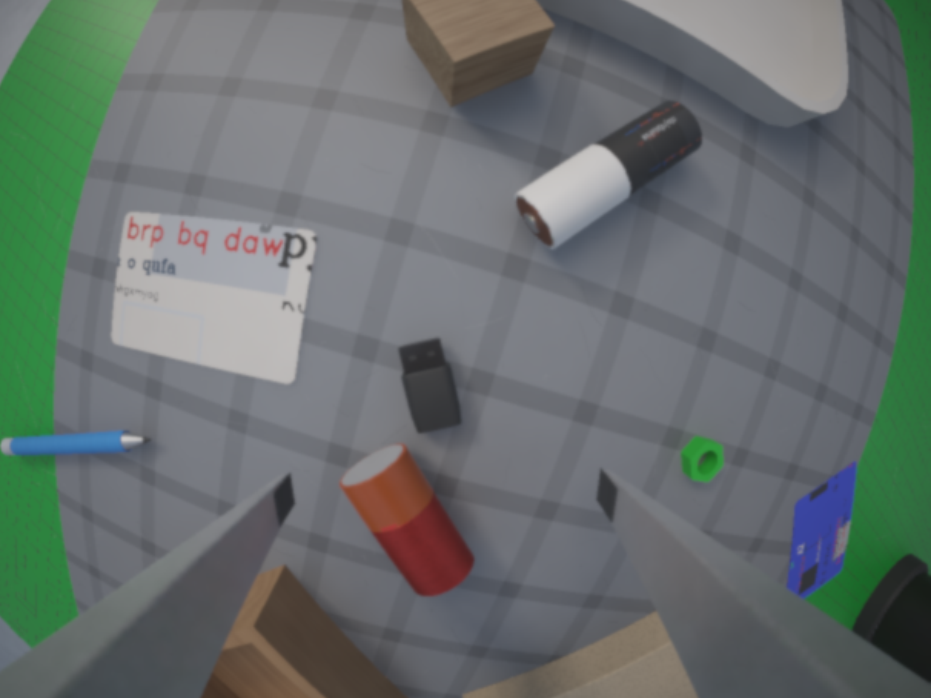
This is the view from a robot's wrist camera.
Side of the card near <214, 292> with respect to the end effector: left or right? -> Left
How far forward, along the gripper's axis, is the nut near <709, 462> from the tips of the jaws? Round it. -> 2 cm
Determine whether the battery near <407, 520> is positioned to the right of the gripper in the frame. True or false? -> False
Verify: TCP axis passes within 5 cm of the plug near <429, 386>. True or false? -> True
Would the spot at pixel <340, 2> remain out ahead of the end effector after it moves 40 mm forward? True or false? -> False
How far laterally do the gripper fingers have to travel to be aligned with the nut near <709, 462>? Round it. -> 11 cm to the right
